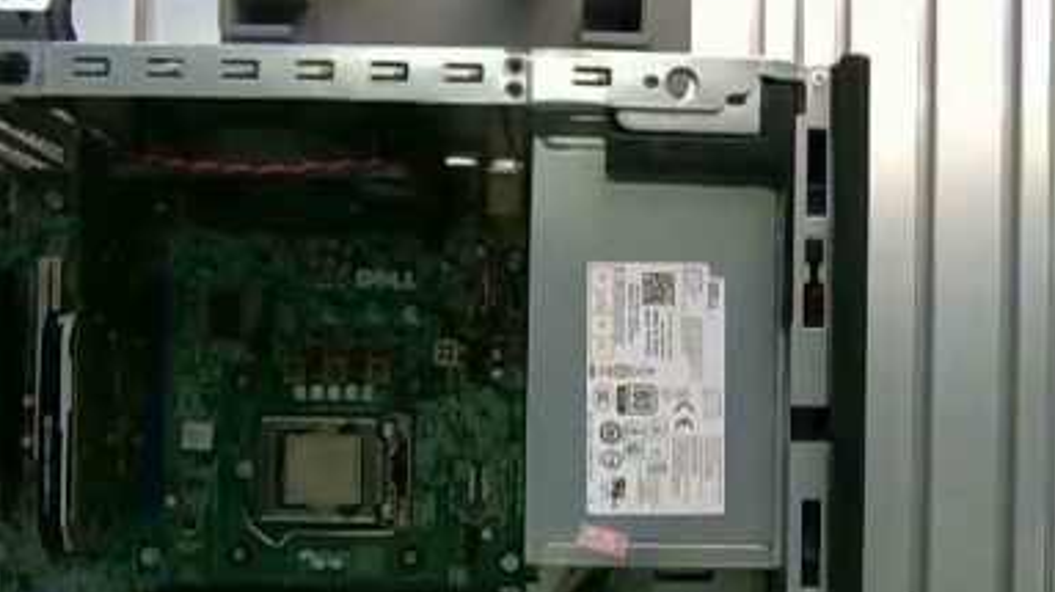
> What does the white sticker seen at (654, 348) measure lengthwise? Tell me briefly.
The longest measurement of the white sticker seen at (654, 348) is around 7.6 centimeters.
> Can you estimate how wide the white sticker seen at (654, 348) actually is? Tell me briefly.
Width-wise, the white sticker seen at (654, 348) comes in at 4.1 centimeters.
> camera to the white sticker seen at (654, 348) distance pls
Tell me briefly.
Measured from the camera, the white sticker seen at (654, 348) is 33.6 centimeters away.
